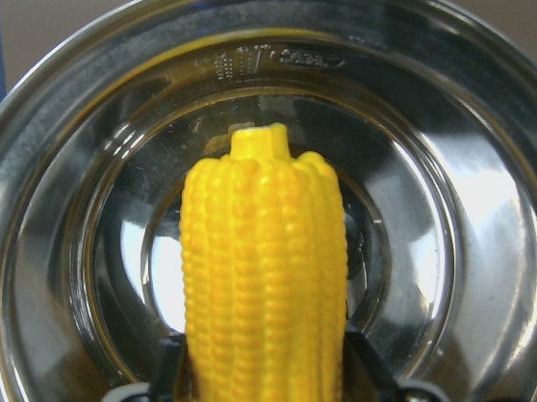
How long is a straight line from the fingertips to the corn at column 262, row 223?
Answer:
5.7 centimetres
